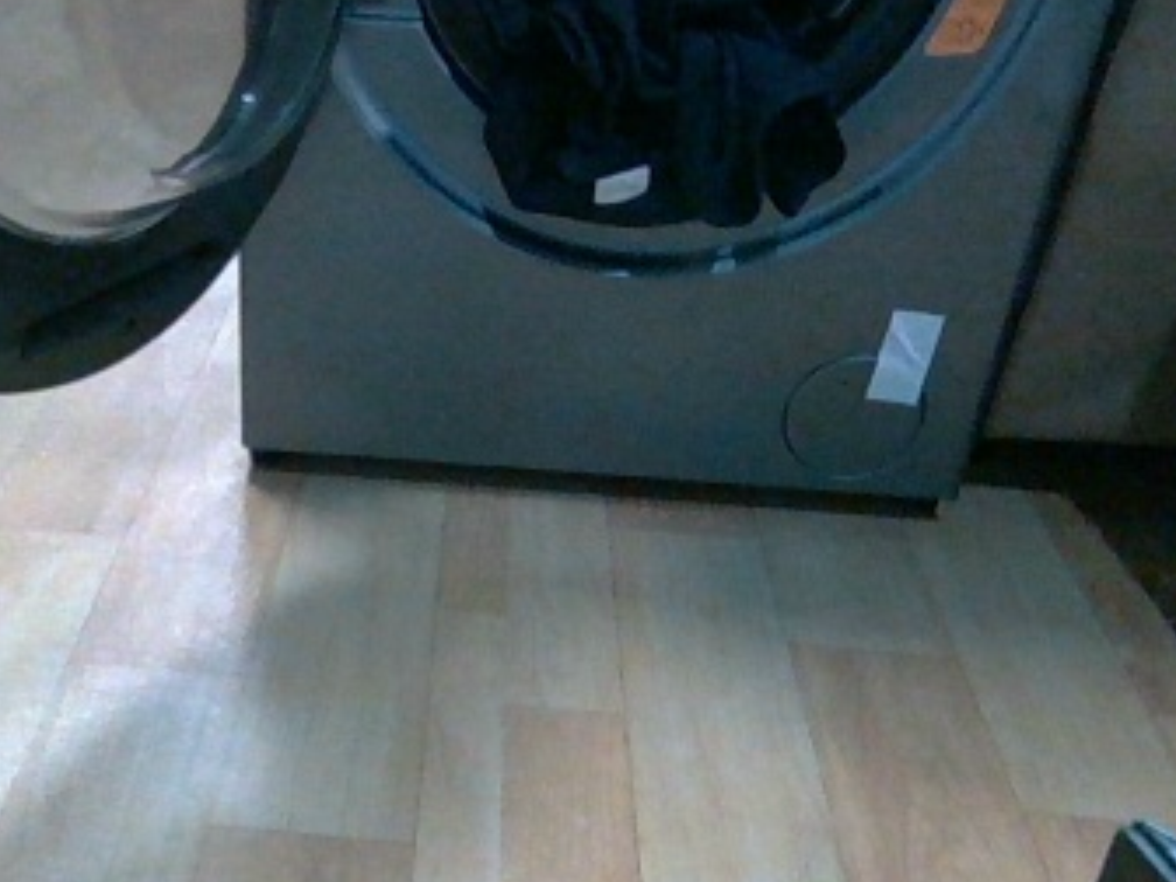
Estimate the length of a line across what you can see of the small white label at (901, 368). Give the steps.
Actual span ≈ 7.5 cm
Edge pixels: (891, 403), (919, 313)
Span in the image = √((919 - 891)² + (403 - 313)²) = 94 px
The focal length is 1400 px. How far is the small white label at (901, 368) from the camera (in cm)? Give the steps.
Depth = focal length × actual span / span in the image = 1400 × 7.5 / 94 = 111.7 cm
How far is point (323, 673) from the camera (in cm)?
100.0
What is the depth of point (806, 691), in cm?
100.7
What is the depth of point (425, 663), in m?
1.014
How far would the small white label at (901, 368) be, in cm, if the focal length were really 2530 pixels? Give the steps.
Depth = focal length × actual span / span in the image = 2530 × 7.5 / 94 = 201.9 cm
